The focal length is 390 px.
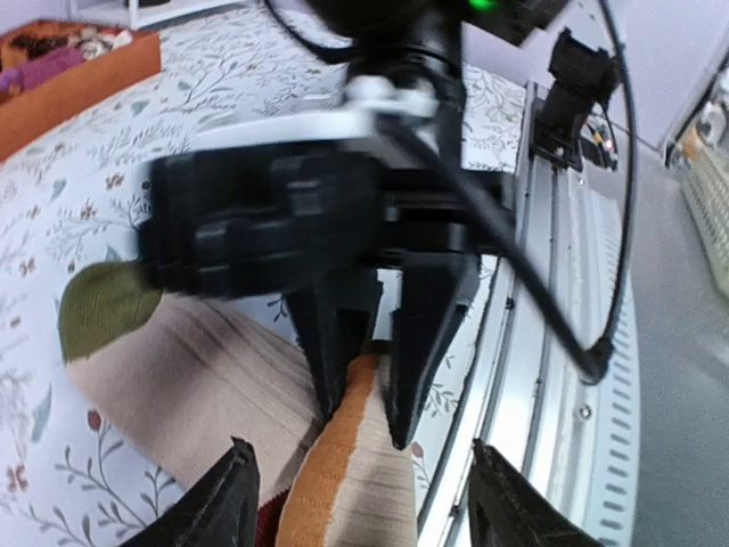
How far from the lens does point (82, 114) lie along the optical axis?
0.974ft

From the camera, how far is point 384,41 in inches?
5.42

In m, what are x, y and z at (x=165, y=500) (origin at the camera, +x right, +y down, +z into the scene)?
(-0.084, 0.100, 0.132)

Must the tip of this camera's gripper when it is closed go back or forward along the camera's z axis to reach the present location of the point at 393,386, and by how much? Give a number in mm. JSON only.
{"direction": "forward", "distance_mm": 37}

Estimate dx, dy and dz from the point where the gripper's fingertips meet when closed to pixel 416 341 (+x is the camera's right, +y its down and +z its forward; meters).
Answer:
(0.017, -0.028, 0.030)

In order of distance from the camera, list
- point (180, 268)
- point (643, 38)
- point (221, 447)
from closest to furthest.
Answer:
point (180, 268) → point (221, 447) → point (643, 38)

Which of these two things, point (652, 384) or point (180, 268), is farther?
point (652, 384)

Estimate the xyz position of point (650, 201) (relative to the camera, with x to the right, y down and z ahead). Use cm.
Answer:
(37.8, -8.7, 40.5)

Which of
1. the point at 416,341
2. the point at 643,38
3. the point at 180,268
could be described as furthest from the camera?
the point at 643,38

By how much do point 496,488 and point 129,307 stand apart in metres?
0.18

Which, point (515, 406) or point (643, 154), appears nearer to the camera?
point (515, 406)

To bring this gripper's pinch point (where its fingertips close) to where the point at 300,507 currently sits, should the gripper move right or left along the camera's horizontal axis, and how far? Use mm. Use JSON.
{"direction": "left", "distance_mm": 21}

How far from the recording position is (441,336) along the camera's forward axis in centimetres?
12.2

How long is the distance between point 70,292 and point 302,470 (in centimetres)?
13.3

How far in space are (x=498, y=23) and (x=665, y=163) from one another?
0.62 metres

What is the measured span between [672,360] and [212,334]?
33.0 cm

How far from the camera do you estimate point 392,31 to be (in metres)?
0.13

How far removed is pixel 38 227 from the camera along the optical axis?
8.07 inches

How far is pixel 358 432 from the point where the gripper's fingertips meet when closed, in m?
0.04

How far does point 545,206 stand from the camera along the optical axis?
0.33 metres

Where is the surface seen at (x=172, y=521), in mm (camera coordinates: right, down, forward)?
(-35, 47, 56)

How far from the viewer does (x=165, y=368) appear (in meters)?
0.17

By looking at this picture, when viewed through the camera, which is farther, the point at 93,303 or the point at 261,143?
the point at 93,303

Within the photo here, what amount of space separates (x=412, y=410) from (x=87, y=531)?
0.15 m

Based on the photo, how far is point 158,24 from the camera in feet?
1.52

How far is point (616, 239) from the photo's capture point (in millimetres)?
322

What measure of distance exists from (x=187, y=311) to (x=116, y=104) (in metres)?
0.28
